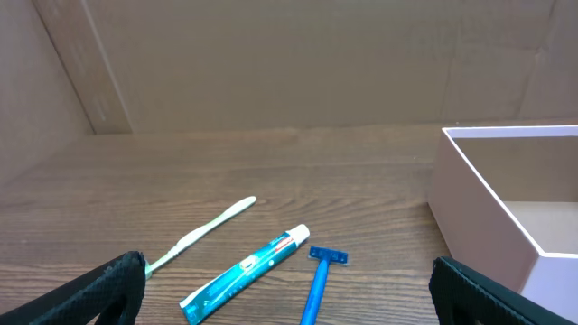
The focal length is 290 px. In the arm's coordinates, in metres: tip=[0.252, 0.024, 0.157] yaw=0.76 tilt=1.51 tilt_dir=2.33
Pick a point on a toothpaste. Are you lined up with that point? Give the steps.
Toothpaste: at (218, 292)
Where the gripper would land, going straight down: below the image
Offset right in the image ≈ -0.076 m
Offset up in the image ≈ 0.111 m
Image right, in the arm's axes = (cos(yaw), sin(yaw)) = (cos(0.76), sin(0.76)) = (0.725, 0.689)
Image up, in the arm's axes = (-sin(yaw), cos(yaw)) = (-0.689, 0.725)
Move = offset right * image right + offset up * image up = -0.076 * (0.725, 0.689) + 0.111 * (-0.689, 0.725) = (-0.132, 0.028) m
Target = tip + move = (0.252, 0.024) + (-0.132, 0.028) = (0.120, 0.052) m
Length of the move = sqrt((-0.132)^2 + 0.028^2) = 0.135 m
Lined up (within 0.02 m)? 0.135 >= 0.02, so no
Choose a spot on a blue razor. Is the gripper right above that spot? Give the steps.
Blue razor: at (328, 255)
Where the gripper would land, going straight down: below the image
Offset right in the image ≈ 0.031 m
Offset up in the image ≈ 0.147 m
Image right, in the arm's axes = (cos(yaw), sin(yaw)) = (cos(0.76), sin(0.76)) = (0.725, 0.689)
Image up, in the arm's axes = (-sin(yaw), cos(yaw)) = (-0.689, 0.725)
Move = offset right * image right + offset up * image up = 0.031 * (0.725, 0.689) + 0.147 * (-0.689, 0.725) = (-0.079, 0.128) m
Target = tip + move = (0.252, 0.024) + (-0.079, 0.128) = (0.173, 0.152) m
Length of the move = sqrt((-0.079)^2 + 0.128^2) = 0.150 m
Lined up (within 0.02 m)? 0.150 >= 0.02, so no
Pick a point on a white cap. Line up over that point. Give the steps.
White cap: at (300, 231)
Where the gripper would land, going straight down: below the image
Offset right in the image ≈ 0.003 m
Offset up in the image ≈ 0.177 m
Image right, in the arm's axes = (cos(yaw), sin(yaw)) = (cos(0.76), sin(0.76)) = (0.725, 0.689)
Image up, in the arm's axes = (-sin(yaw), cos(yaw)) = (-0.689, 0.725)
Move = offset right * image right + offset up * image up = 0.003 * (0.725, 0.689) + 0.177 * (-0.689, 0.725) = (-0.120, 0.130) m
Target = tip + move = (0.252, 0.024) + (-0.120, 0.130) = (0.132, 0.154) m
Length of the move = sqrt((-0.120)^2 + 0.130^2) = 0.177 m
Lined up to begin with (within 0.02 m)? 0.177 >= 0.02, so no
